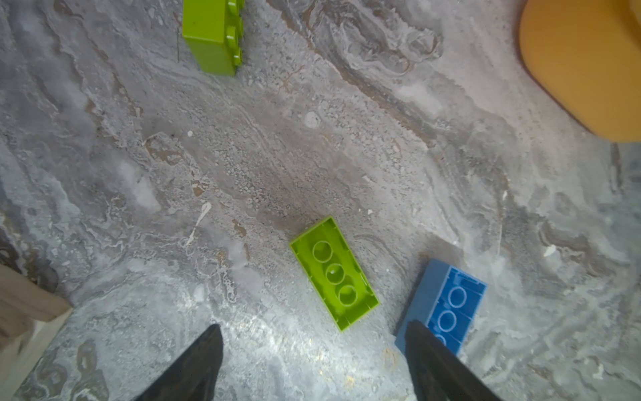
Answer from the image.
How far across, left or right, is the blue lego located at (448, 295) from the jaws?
right: 8.6 centimeters

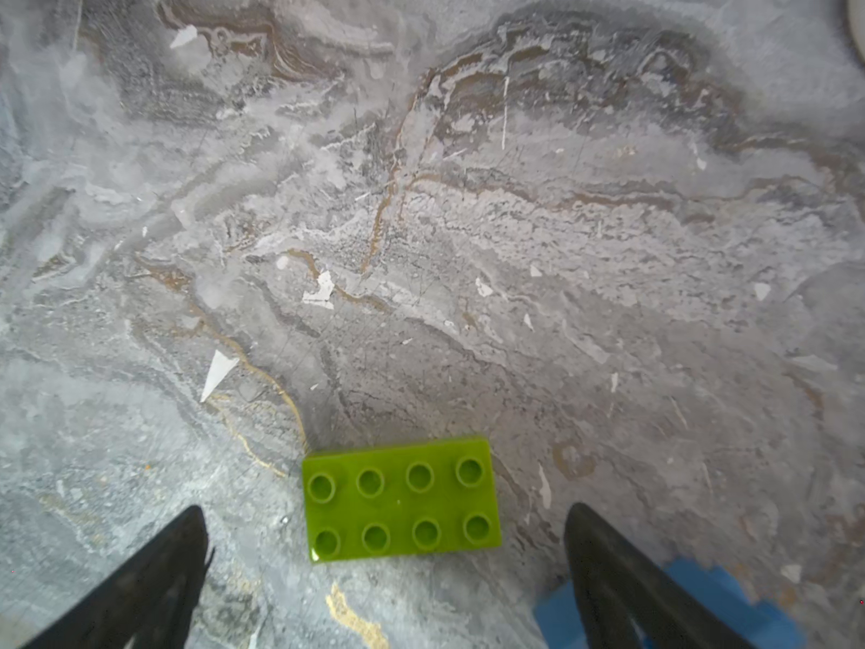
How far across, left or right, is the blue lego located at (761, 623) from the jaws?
right: 9.5 centimeters

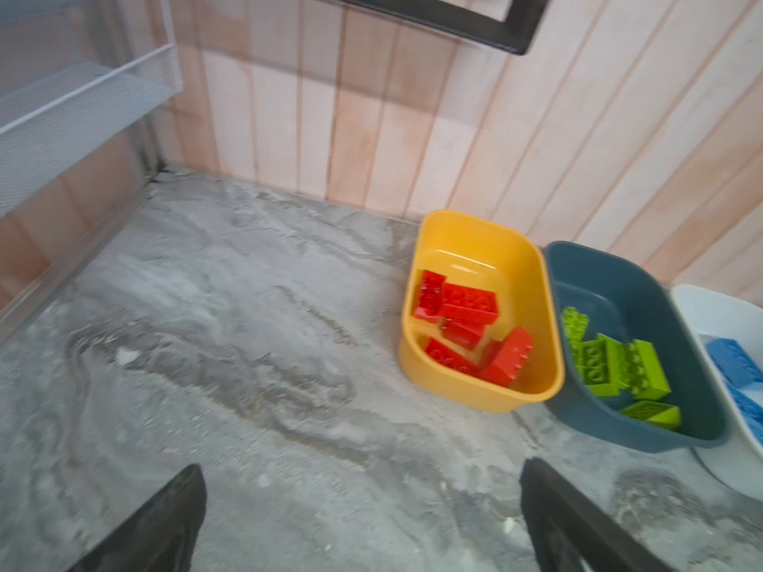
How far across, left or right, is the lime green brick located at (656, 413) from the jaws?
right: 30.9 centimeters

